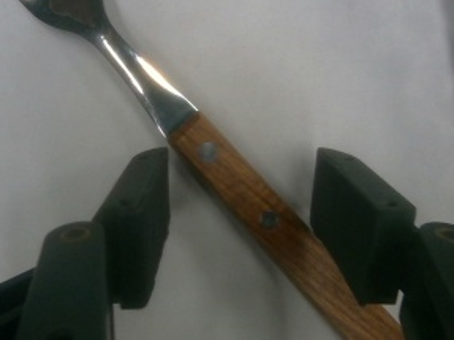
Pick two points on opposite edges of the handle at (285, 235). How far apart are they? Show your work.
Real span ≈ 1.4 cm
Edge pixels: (267, 253), (301, 222)
Span in pixels = √((301 - 267)² + (253 - 222)²) = 46 px
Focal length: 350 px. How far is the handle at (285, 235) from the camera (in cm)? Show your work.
Distance from the camera = focal length × real span / span in pixels = 350 × 1.4 / 46 = 10.7 cm
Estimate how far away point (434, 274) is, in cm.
5.6
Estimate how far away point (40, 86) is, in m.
0.11
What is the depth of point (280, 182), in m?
0.11
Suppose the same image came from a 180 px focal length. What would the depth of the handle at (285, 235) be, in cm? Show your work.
Distance from the camera = focal length × real span / span in pixels = 180 × 1.4 / 46 = 5.5 cm
